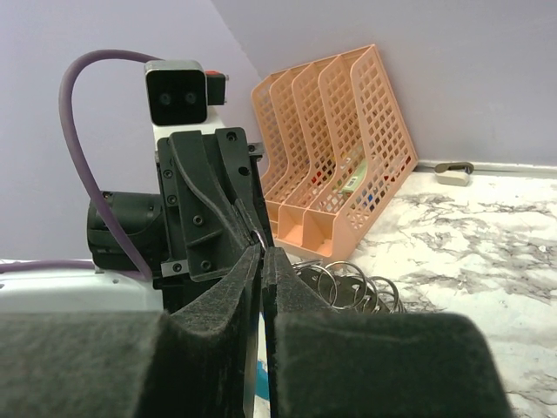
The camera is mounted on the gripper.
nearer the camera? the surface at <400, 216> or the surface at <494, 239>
The surface at <494, 239>

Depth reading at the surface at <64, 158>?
0.650 metres

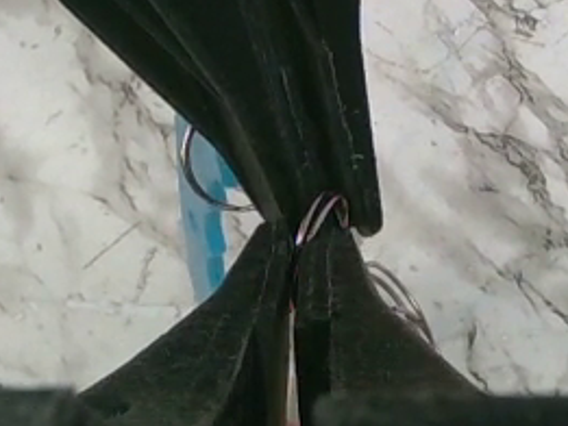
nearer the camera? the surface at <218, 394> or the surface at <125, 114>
The surface at <218, 394>

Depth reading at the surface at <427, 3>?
0.405 metres

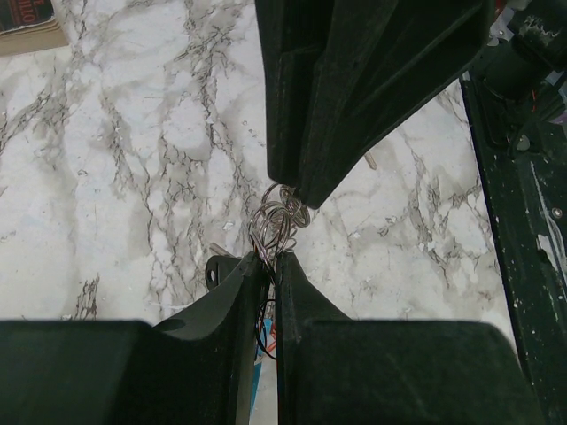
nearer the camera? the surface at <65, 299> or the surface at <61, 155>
The surface at <65, 299>

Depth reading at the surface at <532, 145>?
0.422 metres

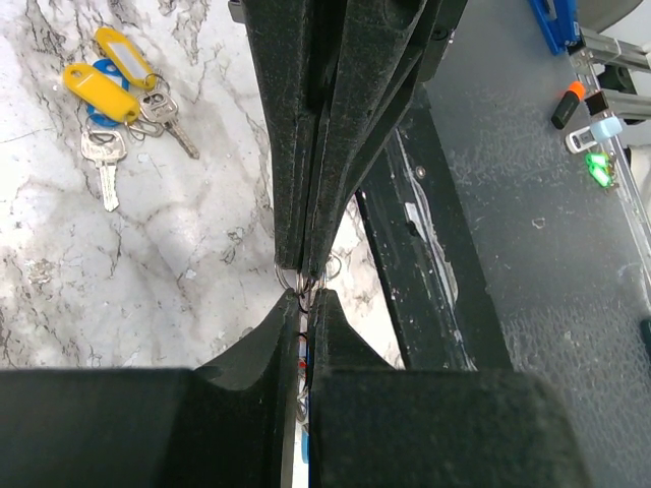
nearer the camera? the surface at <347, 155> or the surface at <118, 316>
The surface at <347, 155>

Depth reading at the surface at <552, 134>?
0.558 metres

